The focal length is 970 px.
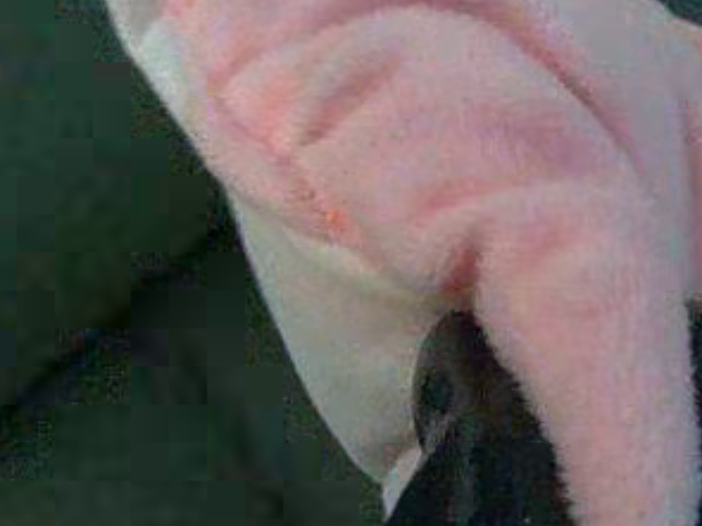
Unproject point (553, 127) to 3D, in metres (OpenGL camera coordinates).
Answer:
(0.018, 0.012, -0.084)

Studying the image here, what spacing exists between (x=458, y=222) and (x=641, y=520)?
0.030 m

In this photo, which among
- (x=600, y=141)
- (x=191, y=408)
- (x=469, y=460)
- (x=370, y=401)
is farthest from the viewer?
(x=191, y=408)

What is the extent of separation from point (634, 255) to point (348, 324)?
0.131 ft

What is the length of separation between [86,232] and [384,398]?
29.5 centimetres

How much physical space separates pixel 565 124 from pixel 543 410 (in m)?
0.030

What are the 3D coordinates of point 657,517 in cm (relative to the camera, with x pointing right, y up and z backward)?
(2.0, -1.6, -5.9)

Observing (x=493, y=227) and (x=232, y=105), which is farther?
(x=232, y=105)

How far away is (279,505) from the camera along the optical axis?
0.482m

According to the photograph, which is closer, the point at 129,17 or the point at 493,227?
the point at 493,227

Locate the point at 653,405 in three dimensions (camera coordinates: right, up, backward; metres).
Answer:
(0.020, -0.010, -0.063)

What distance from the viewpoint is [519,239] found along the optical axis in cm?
7.5

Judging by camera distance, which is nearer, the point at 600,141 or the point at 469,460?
the point at 469,460

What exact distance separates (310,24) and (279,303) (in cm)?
3.2

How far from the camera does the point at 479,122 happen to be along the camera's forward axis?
84 millimetres

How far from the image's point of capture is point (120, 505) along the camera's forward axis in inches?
17.37

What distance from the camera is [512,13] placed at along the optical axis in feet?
0.318

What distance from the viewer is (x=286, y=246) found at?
0.338ft

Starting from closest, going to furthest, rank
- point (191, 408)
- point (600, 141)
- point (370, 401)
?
point (600, 141) < point (370, 401) < point (191, 408)

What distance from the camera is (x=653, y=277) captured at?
0.070 meters

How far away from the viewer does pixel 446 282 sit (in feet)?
0.268

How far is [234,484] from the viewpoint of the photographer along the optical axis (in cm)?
47.7
